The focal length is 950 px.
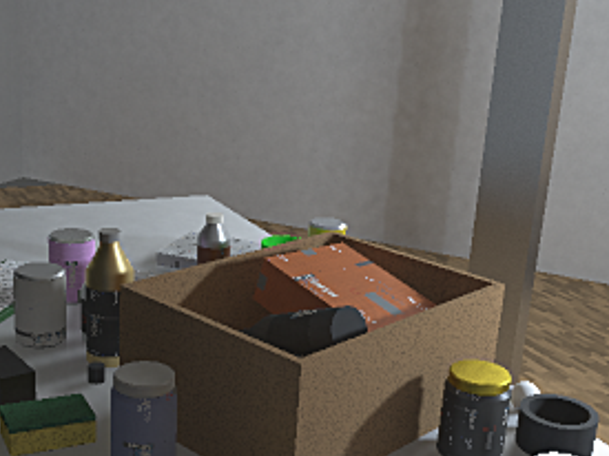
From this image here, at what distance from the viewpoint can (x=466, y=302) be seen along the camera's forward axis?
3.911 feet

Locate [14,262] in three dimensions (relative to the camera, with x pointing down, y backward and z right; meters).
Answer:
(0.062, -1.677, -0.513)

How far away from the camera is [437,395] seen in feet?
3.92

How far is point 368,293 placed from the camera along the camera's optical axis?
124.6 cm

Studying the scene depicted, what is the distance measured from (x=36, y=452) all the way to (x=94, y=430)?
2.75 inches

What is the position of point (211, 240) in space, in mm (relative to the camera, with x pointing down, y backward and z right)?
(22, -1624, -158)

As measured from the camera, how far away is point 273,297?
1.25 m

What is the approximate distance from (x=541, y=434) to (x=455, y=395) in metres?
0.13

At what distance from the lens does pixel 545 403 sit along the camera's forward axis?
3.998 feet

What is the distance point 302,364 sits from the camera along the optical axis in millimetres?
969

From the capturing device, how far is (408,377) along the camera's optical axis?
44.57 inches

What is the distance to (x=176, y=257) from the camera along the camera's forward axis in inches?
68.82

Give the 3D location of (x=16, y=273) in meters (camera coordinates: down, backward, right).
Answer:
(0.065, -1.351, -0.410)

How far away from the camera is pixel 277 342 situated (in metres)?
1.16
